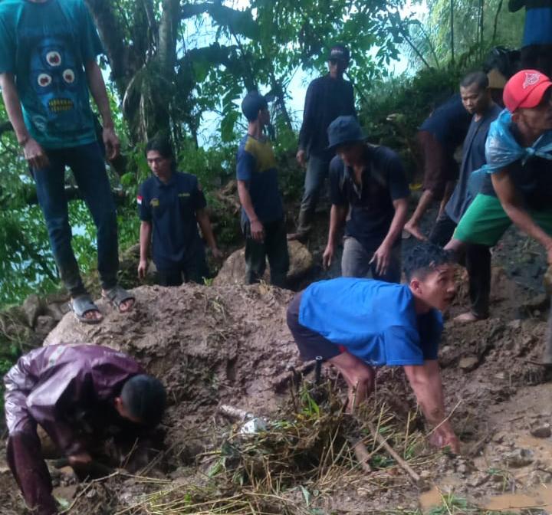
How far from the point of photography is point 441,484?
2959 mm

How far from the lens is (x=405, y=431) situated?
11.7 feet

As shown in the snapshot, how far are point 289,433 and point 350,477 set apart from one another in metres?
0.40

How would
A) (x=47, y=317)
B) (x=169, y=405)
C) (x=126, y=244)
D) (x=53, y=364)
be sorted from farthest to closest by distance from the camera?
(x=126, y=244), (x=47, y=317), (x=169, y=405), (x=53, y=364)

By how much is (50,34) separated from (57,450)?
2.68m

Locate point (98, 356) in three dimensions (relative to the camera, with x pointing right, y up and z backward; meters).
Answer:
(-1.01, -0.57, -3.67)

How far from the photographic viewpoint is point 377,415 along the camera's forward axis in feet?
11.9

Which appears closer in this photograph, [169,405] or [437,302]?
[437,302]

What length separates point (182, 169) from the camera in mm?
9484

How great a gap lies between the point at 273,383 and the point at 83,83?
7.99 feet

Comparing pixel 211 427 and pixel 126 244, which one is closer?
pixel 211 427

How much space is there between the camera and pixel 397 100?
10.2 meters

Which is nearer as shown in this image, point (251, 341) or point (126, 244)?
point (251, 341)

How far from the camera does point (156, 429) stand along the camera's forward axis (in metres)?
4.15

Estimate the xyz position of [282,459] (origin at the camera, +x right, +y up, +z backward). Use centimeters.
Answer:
(3, -103, -329)

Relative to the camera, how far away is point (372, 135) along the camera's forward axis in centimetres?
962

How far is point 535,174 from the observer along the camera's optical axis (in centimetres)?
387

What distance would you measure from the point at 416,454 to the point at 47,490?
6.56 ft

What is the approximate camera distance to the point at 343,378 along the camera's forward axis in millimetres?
4324

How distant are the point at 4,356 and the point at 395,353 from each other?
3.93 metres

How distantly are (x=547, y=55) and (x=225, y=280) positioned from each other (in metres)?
4.15

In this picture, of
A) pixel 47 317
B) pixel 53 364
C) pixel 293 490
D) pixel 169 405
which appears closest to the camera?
pixel 293 490

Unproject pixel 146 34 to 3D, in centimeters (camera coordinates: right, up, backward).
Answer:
(-199, 343, -995)
